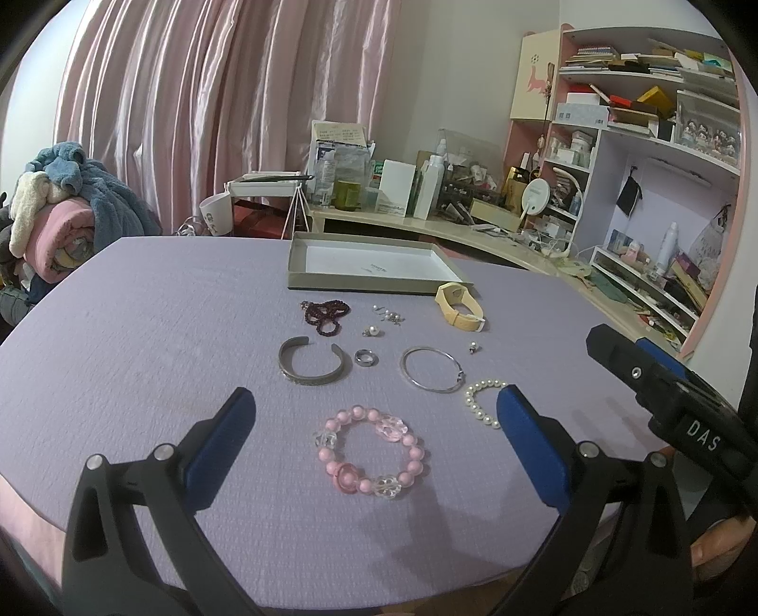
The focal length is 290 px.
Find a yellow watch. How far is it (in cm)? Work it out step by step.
Position in the image: (451, 294)
Edges: (441, 285), (477, 330)
Size in pixels = √((477 - 441)² + (330 - 285)²) = 58 px
Physical size ≈ 8.4 cm
Distance from the camera = focal length × physical size / size in pixels = 290 × 8.4 / 58 = 42.0 cm
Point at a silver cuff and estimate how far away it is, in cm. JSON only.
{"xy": [298, 340], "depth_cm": 30.5}
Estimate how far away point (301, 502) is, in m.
0.162
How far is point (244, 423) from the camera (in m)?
0.094
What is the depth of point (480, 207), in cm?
108.4
